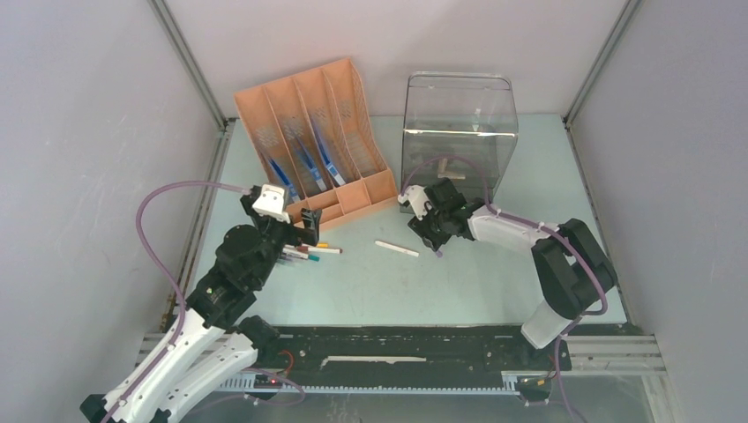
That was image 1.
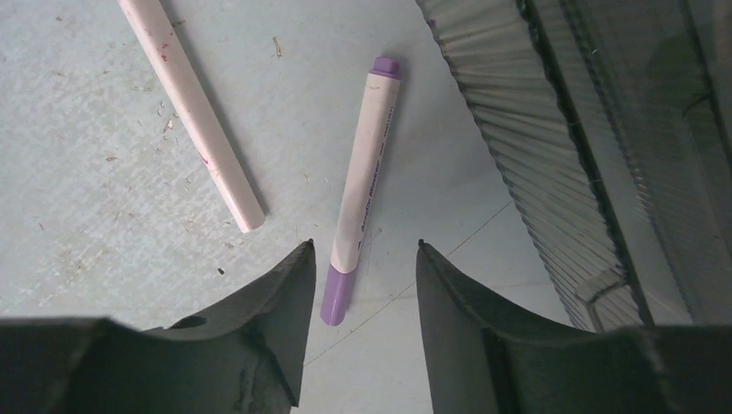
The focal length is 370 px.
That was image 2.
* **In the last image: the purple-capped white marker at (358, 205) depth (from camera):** 17 cm.
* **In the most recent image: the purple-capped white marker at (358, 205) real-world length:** 13 cm.
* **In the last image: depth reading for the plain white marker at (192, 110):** 14 cm.
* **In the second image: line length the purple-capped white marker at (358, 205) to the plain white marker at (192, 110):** 8 cm.
